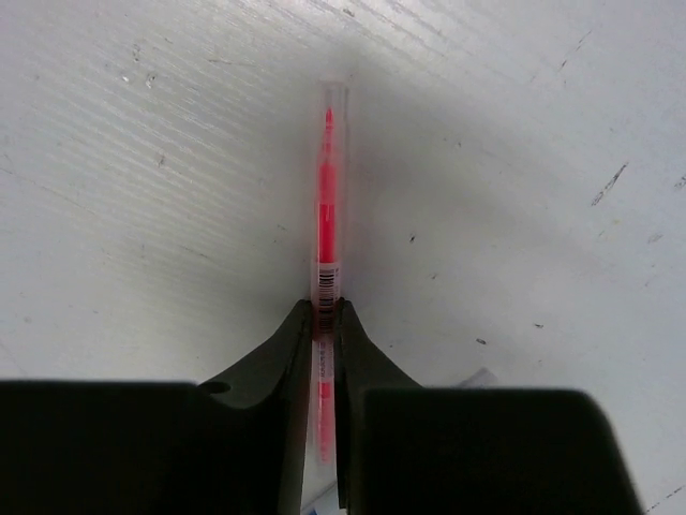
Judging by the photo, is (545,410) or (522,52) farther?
(522,52)

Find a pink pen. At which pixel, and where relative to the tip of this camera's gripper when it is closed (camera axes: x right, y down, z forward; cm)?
(328,204), offset (0.2, -3.5, -1.7)

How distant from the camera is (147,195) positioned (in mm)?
129

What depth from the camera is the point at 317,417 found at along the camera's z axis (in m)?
0.17

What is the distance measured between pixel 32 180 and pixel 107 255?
0.03 m

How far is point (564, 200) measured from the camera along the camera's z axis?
13.5 cm

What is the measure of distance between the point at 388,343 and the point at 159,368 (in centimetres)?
8.7

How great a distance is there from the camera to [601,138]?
127 millimetres

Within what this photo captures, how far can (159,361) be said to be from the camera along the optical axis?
0.513ft

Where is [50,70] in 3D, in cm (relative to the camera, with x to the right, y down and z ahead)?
(-8.0, -5.3, 11.3)

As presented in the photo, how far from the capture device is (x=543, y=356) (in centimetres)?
16.2

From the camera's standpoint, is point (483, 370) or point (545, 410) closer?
point (545, 410)

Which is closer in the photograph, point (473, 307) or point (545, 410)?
point (545, 410)

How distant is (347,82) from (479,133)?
42 millimetres

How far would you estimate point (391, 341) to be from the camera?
156mm

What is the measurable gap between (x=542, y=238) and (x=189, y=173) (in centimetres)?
11.6

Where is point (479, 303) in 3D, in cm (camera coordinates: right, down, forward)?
(4.9, 1.4, 15.1)

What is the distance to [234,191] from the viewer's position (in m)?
0.13
